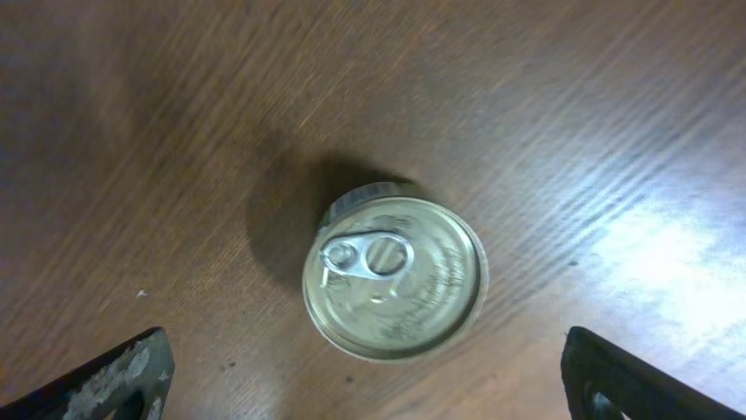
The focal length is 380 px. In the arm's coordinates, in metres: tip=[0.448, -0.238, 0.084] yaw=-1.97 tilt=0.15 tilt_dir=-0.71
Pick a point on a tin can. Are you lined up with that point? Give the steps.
Tin can: pixel (398, 275)
Where the gripper would land: (363, 256)
Error right in the image ~ 0.015 m
Error up in the image ~ -0.009 m
Image right, in the arm's axes = (cos(yaw), sin(yaw)) = (cos(-1.97), sin(-1.97)) = (-0.389, -0.921)
Image up, in the arm's axes = (-sin(yaw), cos(yaw)) = (0.921, -0.389)
Move = error right * image right + error up * image up = 0.015 * (-0.389, -0.921) + (-0.009) * (0.921, -0.389) = (-0.014, -0.010) m
Target = tip + move = (0.448, -0.238) + (-0.014, -0.010) = (0.434, -0.248) m
Length of the move = sqrt((-0.014)**2 + (-0.010)**2) = 0.017 m
Lined up (within 0.02 m)? 0.017 < 0.02, so yes
